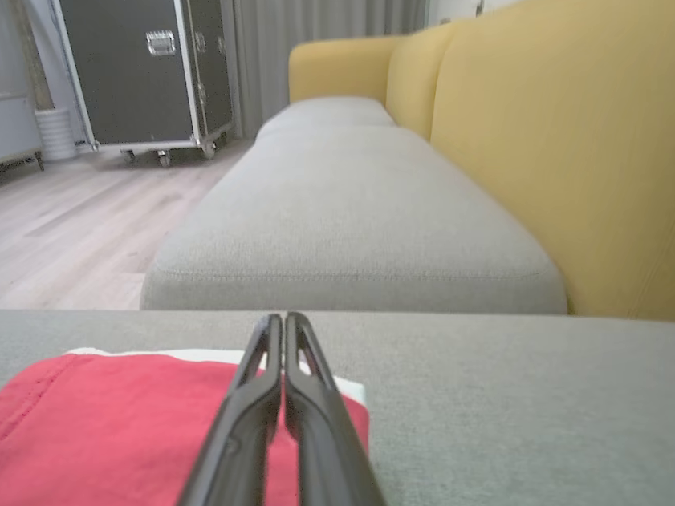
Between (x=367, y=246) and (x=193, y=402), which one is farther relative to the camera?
(x=367, y=246)

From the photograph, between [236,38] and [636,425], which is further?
[236,38]

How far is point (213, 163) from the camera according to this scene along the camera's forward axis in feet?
8.41

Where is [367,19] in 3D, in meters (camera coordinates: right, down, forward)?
(0.205, -1.721, 3.154)

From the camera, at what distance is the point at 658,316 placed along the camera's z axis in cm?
47.0

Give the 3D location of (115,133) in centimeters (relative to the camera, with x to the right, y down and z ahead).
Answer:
(-137.0, -74.7, 235.4)

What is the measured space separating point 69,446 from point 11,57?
3.60 metres

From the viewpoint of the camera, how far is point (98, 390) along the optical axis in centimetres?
15.9

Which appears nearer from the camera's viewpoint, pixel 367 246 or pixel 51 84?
pixel 367 246

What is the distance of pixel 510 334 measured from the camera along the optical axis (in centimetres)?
32.9

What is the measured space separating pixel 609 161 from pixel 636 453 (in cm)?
38.8

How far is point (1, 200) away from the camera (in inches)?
75.11

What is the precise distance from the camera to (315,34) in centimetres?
316.8

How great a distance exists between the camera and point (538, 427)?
229mm

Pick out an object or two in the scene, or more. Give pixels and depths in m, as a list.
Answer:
- yellow backrest (608, 134): 0.513 m

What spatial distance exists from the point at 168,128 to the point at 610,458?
258.2 centimetres

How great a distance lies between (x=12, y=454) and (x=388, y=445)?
0.17m

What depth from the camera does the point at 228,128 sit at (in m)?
3.04
